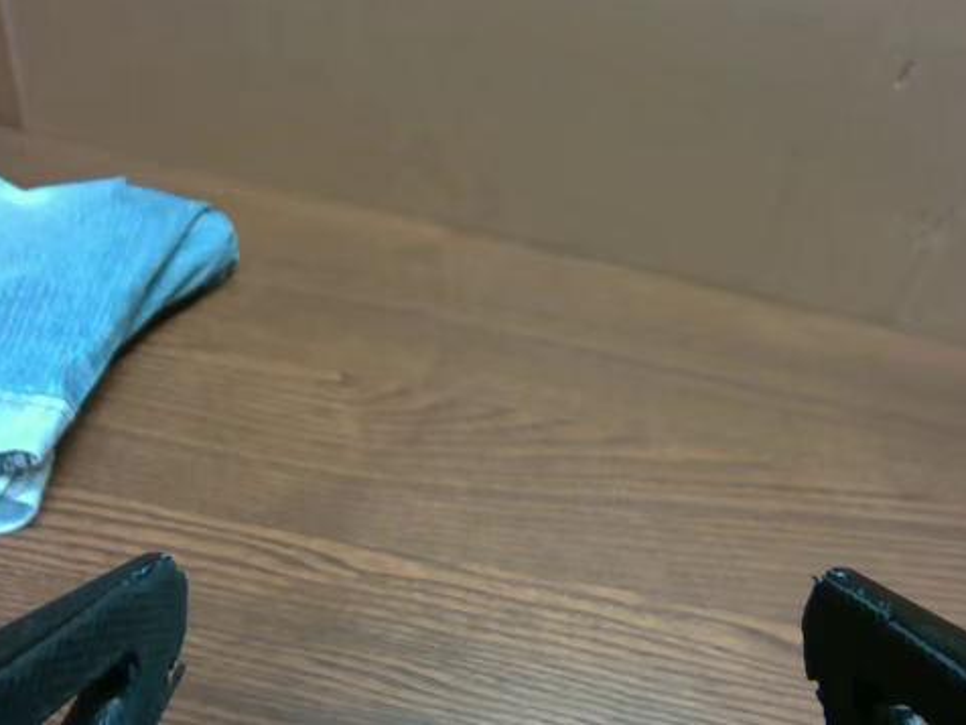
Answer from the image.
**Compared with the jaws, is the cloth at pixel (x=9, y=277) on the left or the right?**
left

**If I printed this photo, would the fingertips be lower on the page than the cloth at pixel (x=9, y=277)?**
yes

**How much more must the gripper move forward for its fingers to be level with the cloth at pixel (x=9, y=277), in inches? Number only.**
9.2

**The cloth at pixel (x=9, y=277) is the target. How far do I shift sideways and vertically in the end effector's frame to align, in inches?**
9.4 to the left and 1.2 down

